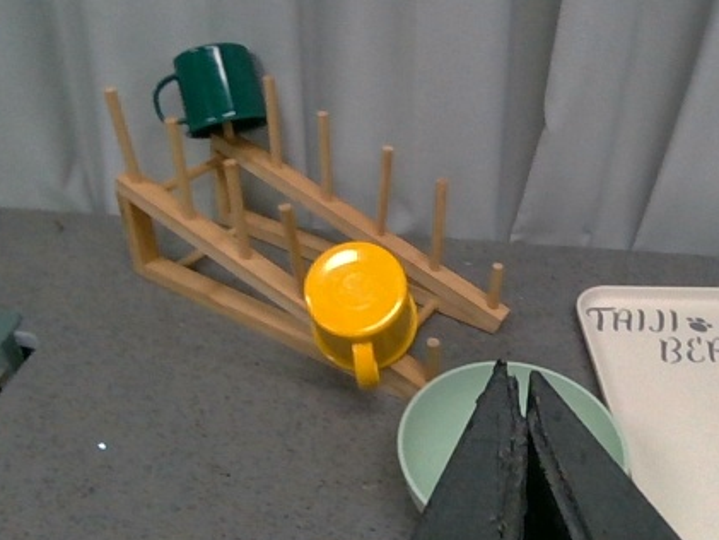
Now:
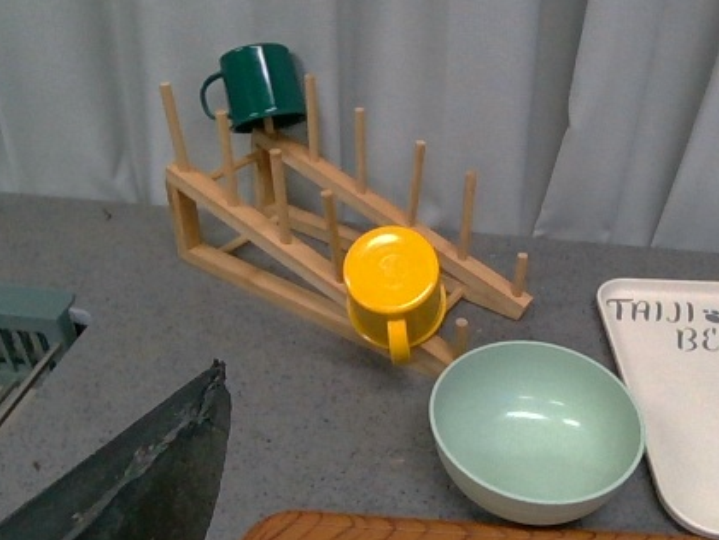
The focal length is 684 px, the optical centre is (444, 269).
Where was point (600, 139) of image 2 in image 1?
[578, 140]
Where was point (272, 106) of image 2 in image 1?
[230, 111]
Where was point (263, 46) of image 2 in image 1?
[220, 47]
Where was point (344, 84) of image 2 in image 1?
[307, 85]
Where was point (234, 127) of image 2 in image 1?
[191, 132]
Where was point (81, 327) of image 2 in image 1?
[28, 350]
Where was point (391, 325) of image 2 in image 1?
[357, 348]
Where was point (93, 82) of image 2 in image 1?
[38, 86]
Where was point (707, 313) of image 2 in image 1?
[692, 321]
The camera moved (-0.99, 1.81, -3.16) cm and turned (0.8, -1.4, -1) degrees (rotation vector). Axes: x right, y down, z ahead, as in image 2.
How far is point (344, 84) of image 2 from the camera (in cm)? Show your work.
Match in image 1: (307, 85)
Lens distortion: small
With the camera's turn undone = (307, 85) rotated by (-0.8, 1.4, 1) degrees = (328, 94)
Parallax in x = 328 - 344 = -16 px
Pixels from centre = 328 - 444 = -116 px
Depth = (focal length * move right - pixels from centre * move ahead) / parallax = (684 * (-0.99) - (-116) * (-3.16)) / (-16) = (-677.16 - 366.56) / (-16) = -1043.72 / (-16) = 65.2 cm
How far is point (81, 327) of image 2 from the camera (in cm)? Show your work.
Match in image 1: (28, 350)
Lens distortion: small
With the camera's turn undone = (28, 350) rotated by (-0.8, 1.4, 1) degrees = (48, 351)
Parallax in x = 48 - 81 = -33 px
Pixels from centre = 48 - 444 = -396 px
Depth = (focal length * move right - pixels from centre * move ahead) / parallax = (684 * (-0.99) - (-396) * (-3.16)) / (-33) = (-677.16 - 1251.36) / (-33) = -1928.52 / (-33) = 58.4 cm
